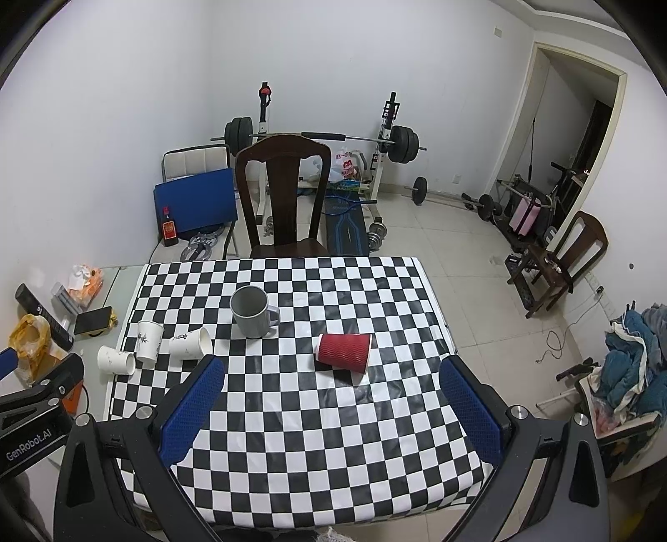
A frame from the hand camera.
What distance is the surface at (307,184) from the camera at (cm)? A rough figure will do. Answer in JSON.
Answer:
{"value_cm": 229}
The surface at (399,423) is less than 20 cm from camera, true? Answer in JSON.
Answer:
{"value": false}
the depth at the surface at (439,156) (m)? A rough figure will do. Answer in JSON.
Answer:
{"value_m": 2.31}
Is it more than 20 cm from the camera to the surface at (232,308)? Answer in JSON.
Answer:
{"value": true}
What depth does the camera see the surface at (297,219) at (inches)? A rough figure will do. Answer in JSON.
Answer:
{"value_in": 84}
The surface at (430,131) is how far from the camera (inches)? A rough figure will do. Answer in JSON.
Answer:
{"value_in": 82}
